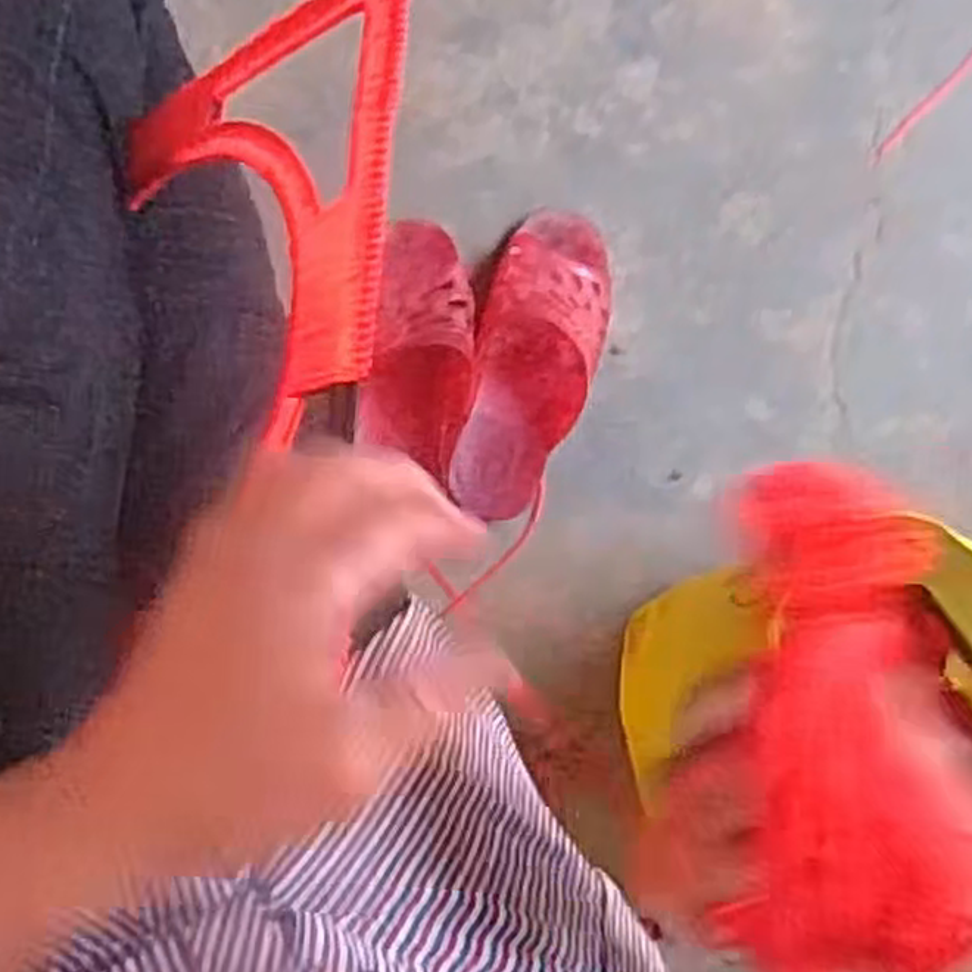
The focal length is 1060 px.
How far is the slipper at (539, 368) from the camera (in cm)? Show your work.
Opposite edges: (555, 212), (512, 521)
Real size across the line of sight ~ 22.6 cm
Size in the image = sqrt((555 - 512)**2 + (521 - 212)**2) = 312 px
Depth = focal length * real size / size in the image = 1060 * 22.6 / 312 = 76.8 cm
